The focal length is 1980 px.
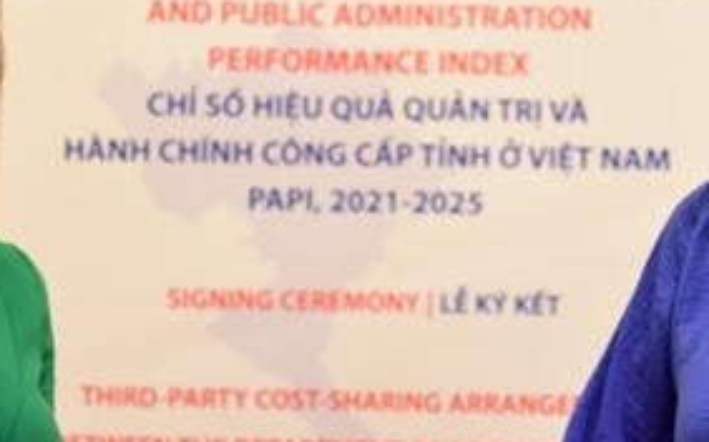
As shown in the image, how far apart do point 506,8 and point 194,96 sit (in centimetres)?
56

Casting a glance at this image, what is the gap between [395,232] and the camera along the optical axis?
3.45 meters

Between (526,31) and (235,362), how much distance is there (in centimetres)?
77

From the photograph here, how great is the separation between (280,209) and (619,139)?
0.60 metres

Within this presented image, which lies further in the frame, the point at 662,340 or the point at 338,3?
the point at 338,3

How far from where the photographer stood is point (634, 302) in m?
2.41

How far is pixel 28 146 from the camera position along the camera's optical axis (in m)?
3.45

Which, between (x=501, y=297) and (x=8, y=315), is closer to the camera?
(x=8, y=315)

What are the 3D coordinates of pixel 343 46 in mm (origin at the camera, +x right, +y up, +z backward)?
(-20, 304, -3445)

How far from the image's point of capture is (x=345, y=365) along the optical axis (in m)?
3.45

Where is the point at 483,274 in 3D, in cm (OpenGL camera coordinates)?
(23, -9, -344)

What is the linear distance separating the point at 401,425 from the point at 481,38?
688 millimetres

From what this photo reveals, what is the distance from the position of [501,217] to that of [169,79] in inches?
24.6

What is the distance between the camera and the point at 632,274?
3.44 metres

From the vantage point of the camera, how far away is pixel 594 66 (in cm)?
342

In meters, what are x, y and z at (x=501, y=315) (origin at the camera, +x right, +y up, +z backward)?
(0.26, -0.16, -3.44)

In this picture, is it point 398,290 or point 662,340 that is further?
point 398,290

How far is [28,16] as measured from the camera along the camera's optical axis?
3.45m

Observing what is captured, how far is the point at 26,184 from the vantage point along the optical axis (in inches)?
136

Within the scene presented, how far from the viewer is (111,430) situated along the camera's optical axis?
3.44 meters

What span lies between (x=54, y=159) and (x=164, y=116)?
0.68ft
